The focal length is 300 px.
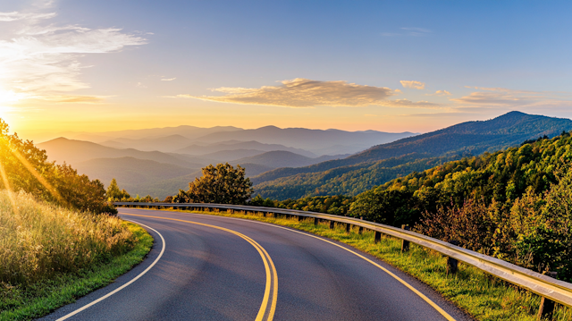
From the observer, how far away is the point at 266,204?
3844 centimetres

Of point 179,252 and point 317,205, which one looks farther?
point 317,205

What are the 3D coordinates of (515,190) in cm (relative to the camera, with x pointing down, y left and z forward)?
(586, -4556, 6000)

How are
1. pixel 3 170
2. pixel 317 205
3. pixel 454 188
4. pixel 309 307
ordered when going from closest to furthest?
pixel 309 307
pixel 3 170
pixel 317 205
pixel 454 188

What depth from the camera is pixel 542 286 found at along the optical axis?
5395 millimetres

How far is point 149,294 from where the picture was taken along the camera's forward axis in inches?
263

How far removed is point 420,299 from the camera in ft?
21.4

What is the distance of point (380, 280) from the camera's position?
779cm

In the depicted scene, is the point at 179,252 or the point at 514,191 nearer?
the point at 179,252

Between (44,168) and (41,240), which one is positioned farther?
(44,168)

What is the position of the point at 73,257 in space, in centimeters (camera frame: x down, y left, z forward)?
(258, 568, 808)

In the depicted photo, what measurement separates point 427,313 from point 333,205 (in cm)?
4613

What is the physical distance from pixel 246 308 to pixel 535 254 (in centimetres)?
738

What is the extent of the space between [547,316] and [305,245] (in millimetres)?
8064

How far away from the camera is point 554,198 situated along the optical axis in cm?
1298

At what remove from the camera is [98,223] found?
40.1 ft

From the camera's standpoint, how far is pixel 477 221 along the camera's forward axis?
1059 cm

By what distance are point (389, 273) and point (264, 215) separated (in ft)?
60.1

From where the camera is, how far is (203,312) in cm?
566

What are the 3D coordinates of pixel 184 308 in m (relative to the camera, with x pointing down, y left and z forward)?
(2.87, 1.98, 5.88)

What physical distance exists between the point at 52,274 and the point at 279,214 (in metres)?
17.7

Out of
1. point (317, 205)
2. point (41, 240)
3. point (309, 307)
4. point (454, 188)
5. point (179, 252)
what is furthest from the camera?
point (454, 188)

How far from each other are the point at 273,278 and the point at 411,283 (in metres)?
3.47
